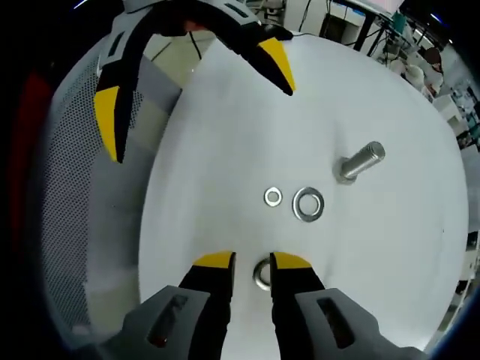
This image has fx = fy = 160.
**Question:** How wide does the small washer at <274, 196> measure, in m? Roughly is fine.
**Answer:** 0.02 metres

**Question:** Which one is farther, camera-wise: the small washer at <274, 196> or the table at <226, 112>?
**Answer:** the table

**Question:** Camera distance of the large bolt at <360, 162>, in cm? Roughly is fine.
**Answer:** 12 centimetres

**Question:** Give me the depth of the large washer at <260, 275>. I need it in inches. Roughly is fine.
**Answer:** 6 inches

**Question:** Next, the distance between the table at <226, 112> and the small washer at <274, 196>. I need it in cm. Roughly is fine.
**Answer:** 12 centimetres

